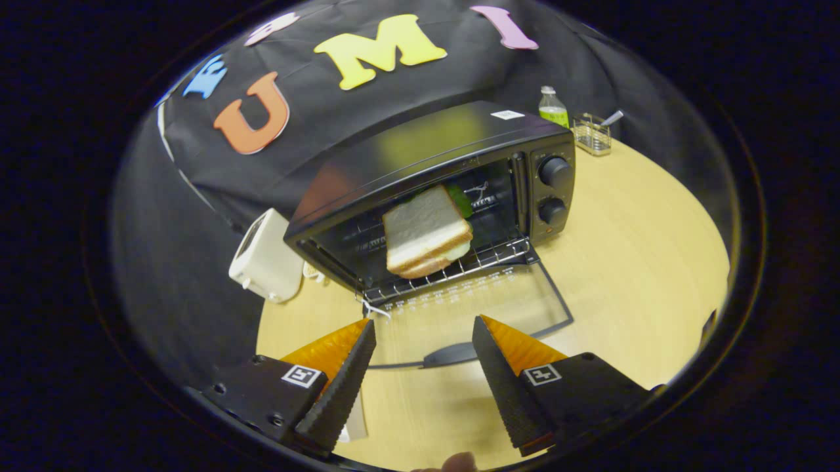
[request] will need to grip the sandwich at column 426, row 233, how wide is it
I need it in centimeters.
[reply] about 10.3 centimeters
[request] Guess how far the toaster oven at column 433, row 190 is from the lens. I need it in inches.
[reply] about 11.5 inches
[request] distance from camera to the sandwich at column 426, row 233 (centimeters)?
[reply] about 24.4 centimeters
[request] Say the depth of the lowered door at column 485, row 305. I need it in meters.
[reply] about 0.270 meters
